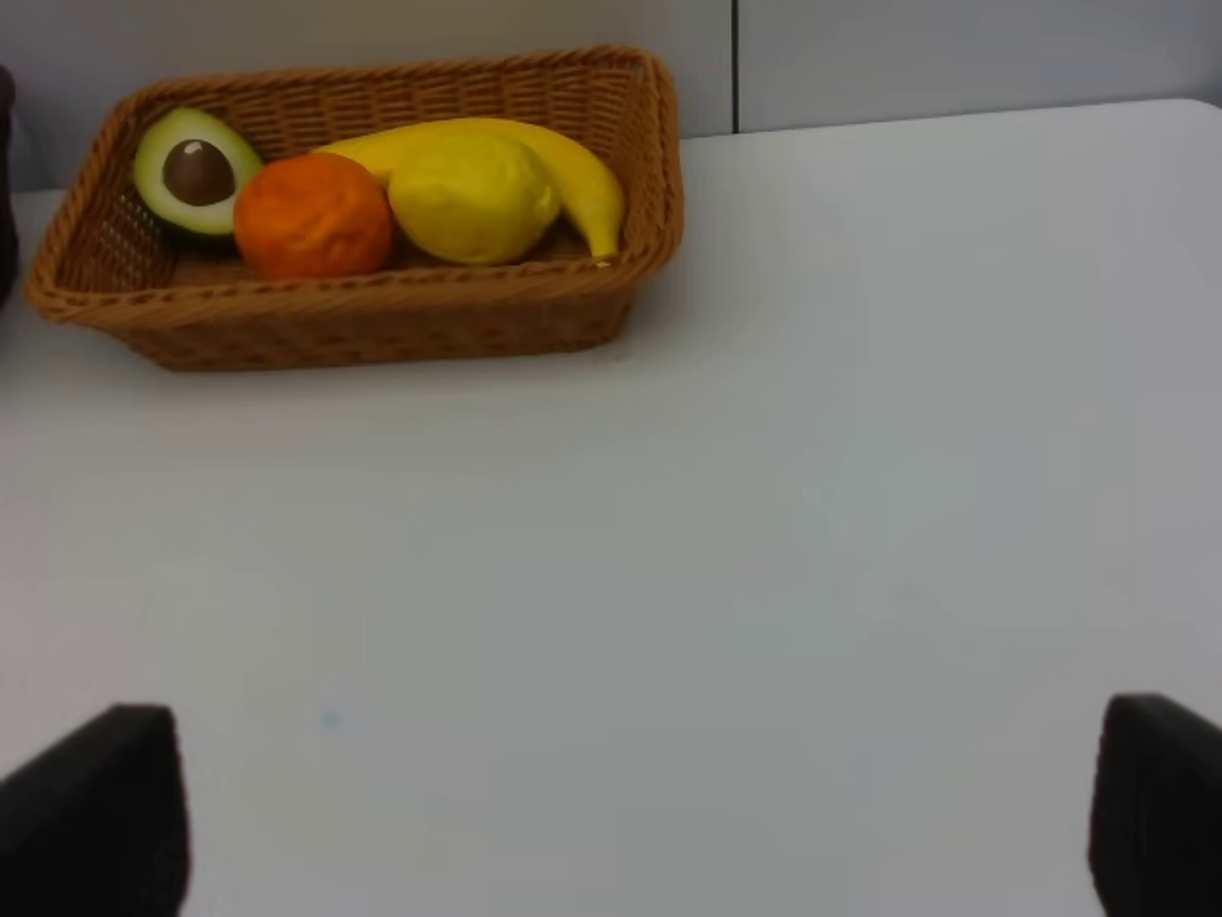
Question: Give an estimate of the overall length of the fruit basket located at (365,316). I need it in mm. Spell it out.
Answer: two hundred ninety-seven millimetres

Question: the depth at the fruit basket located at (365,316)? I need it in mm. Spell it out.
Answer: five hundred six millimetres

